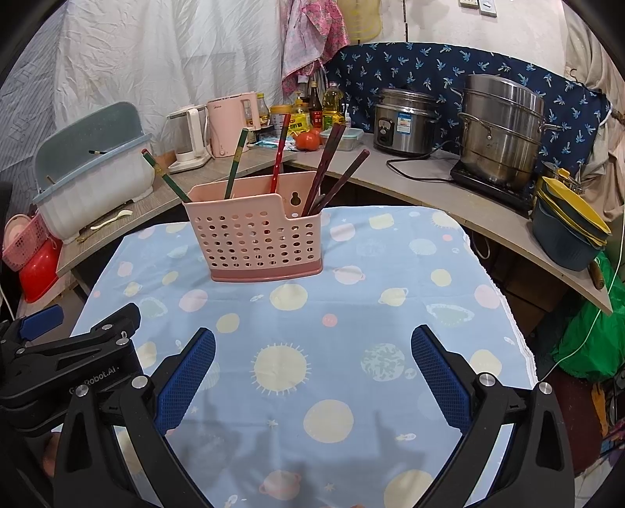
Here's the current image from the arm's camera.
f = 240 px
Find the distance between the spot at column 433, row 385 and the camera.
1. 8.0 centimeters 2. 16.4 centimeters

1. 8.0 centimeters

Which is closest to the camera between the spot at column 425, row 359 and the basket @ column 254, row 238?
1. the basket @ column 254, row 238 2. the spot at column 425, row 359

2. the spot at column 425, row 359

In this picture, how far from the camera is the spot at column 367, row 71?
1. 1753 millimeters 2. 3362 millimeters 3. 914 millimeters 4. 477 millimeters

3. 914 millimeters

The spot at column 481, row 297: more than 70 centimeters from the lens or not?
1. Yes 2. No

2. No

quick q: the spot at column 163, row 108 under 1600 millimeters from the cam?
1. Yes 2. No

1. Yes

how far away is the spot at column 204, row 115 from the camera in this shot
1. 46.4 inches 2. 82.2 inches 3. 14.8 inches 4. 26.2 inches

4. 26.2 inches

